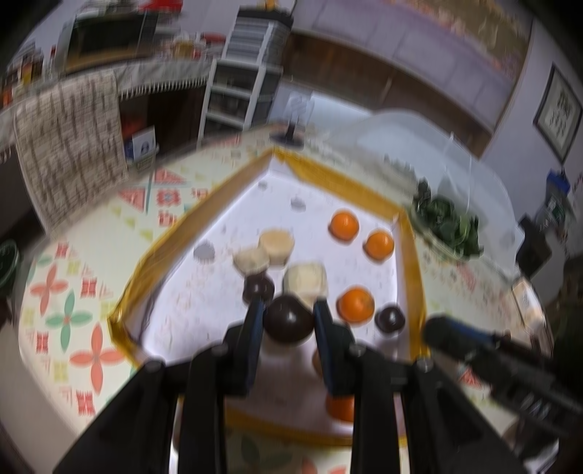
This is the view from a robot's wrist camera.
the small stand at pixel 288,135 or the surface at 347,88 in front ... small stand at pixel 288,135
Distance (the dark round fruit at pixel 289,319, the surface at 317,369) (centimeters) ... 7.1
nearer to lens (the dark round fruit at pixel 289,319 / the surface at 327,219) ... dark round fruit at pixel 289,319
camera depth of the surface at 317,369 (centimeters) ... 15.6
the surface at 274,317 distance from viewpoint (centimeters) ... 12.1
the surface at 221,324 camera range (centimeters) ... 16.0
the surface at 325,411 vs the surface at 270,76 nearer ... surface at 325,411
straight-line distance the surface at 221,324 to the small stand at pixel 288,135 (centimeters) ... 45.6
